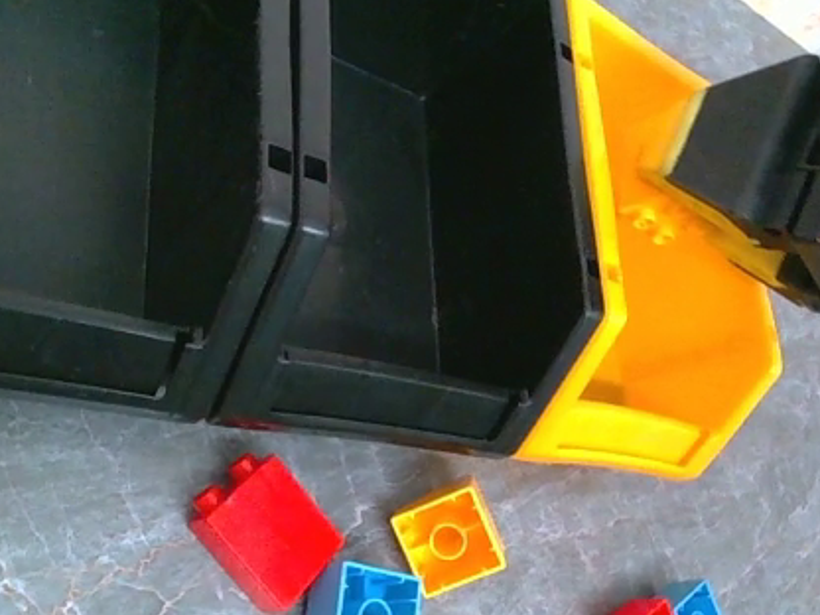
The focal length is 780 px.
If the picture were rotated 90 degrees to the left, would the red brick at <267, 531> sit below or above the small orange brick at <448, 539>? below
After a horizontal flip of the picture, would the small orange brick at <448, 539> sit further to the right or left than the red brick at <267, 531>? left
